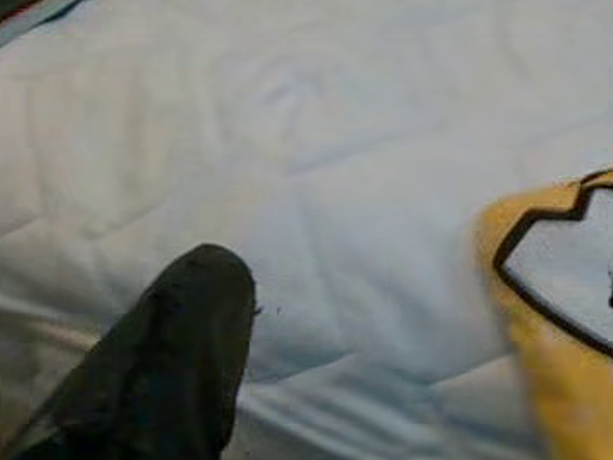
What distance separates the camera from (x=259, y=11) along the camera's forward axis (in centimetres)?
44.2

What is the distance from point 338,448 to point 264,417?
0.127 feet

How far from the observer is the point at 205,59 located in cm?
41.3

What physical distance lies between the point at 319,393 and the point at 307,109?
0.149 metres

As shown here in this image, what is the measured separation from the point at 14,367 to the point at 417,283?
0.271m

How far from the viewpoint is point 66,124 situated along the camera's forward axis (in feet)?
1.322

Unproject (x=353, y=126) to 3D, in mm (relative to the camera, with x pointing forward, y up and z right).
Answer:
(353, 53, 25)

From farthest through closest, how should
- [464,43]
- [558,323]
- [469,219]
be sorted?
[464,43] > [469,219] > [558,323]

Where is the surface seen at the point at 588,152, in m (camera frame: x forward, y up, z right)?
(0.310, 0.036, 0.132)

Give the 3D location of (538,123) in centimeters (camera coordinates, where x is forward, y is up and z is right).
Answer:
(33.0, 5.3, 11.5)

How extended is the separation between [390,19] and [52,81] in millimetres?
204

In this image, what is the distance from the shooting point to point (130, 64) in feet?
1.392

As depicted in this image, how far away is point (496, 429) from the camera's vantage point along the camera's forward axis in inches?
10.85

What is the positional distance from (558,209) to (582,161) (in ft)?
0.196

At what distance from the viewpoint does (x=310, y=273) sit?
31.3 cm

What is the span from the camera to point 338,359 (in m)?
0.304

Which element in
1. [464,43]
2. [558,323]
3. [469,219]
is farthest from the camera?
[464,43]

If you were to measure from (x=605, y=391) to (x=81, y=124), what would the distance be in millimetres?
307

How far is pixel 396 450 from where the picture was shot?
303 millimetres

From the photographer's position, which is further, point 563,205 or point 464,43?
point 464,43

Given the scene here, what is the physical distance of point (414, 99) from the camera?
14.11 inches

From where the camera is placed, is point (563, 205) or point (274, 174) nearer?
point (563, 205)
